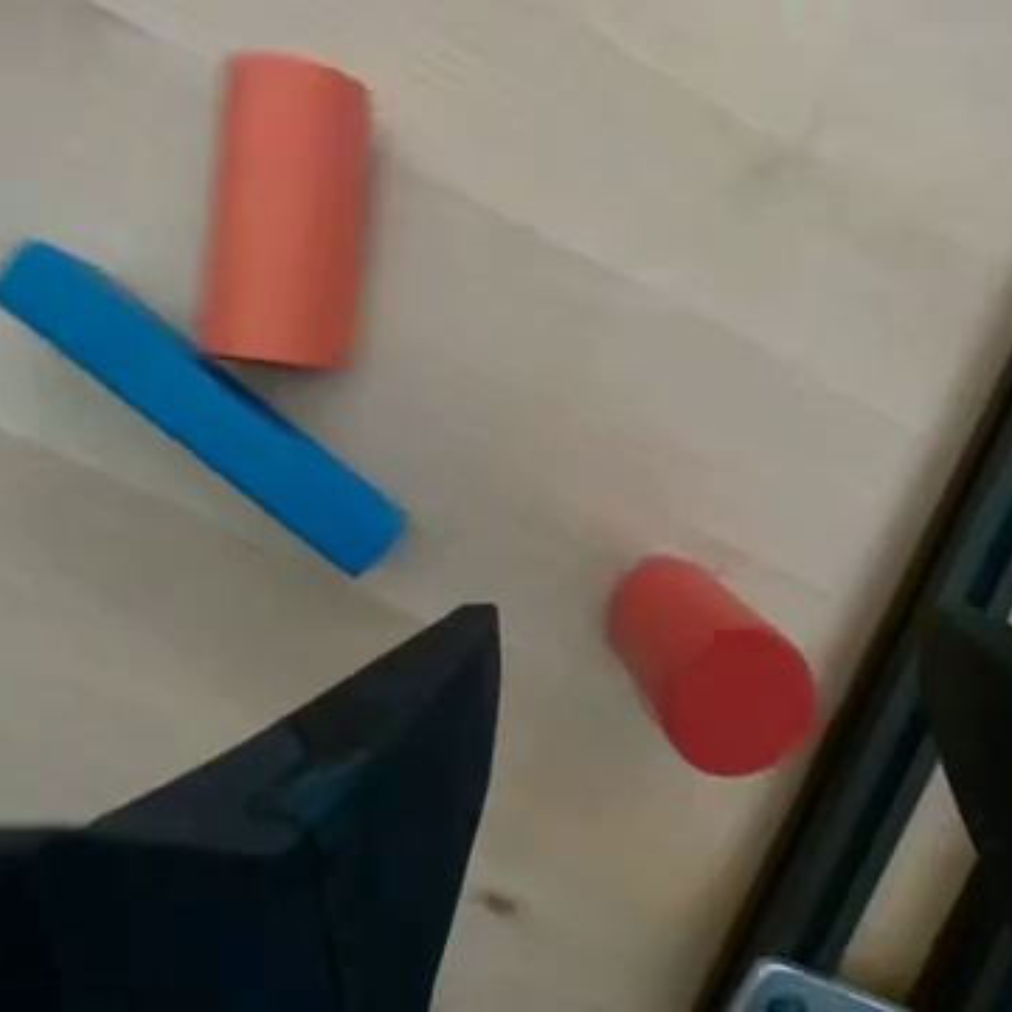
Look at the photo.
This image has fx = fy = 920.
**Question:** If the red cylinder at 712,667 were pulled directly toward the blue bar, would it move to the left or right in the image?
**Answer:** left

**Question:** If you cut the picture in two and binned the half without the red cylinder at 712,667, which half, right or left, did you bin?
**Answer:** left

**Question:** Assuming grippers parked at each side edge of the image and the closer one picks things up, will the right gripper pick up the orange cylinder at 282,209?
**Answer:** no

